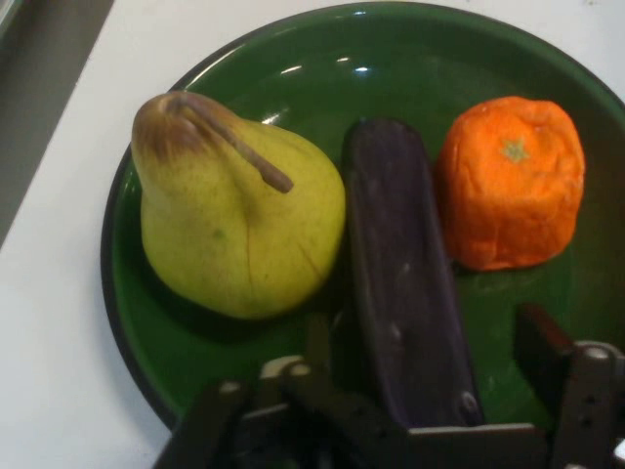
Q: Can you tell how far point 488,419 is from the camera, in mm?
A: 222
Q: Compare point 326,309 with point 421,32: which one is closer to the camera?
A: point 326,309
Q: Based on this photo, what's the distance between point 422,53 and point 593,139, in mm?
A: 89
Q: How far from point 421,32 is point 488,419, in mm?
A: 178
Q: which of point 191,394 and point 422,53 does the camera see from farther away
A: point 422,53
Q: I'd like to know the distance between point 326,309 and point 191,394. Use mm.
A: 64
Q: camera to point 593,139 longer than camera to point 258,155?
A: Yes.
